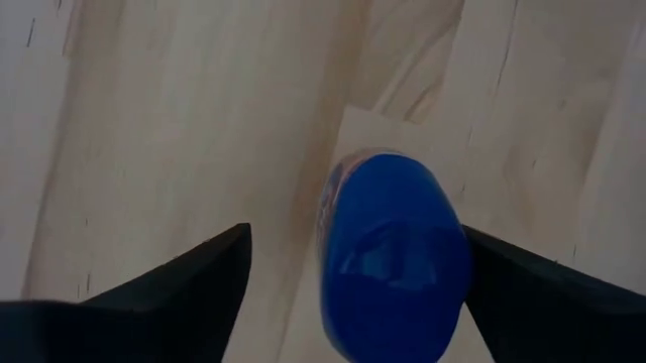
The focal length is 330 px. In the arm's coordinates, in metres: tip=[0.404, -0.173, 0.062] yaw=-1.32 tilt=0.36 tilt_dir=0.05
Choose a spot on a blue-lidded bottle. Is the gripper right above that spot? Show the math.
Blue-lidded bottle: pixel (394, 246)
Where the gripper would land: (355, 241)
Gap right in the picture ≈ 0.007 m
Gap up in the picture ≈ 0.002 m
Picture right, in the arm's axes = (cos(yaw), sin(yaw)) = (cos(-1.32), sin(-1.32)) = (0.248, -0.969)
Picture up, in the arm's axes = (-sin(yaw), cos(yaw)) = (0.969, 0.248)
Move = gap right · picture right + gap up · picture up = 0.007 · (0.248, -0.969) + 0.002 · (0.969, 0.248) = (0.004, -0.006) m
Goal = tip + move = (0.404, -0.173) + (0.004, -0.006) = (0.408, -0.179) m
Distance to move = √(0.004² + (-0.006)²) = 0.007 m
Lined up (within 0.02 m)? 0.007 < 0.02, so yes
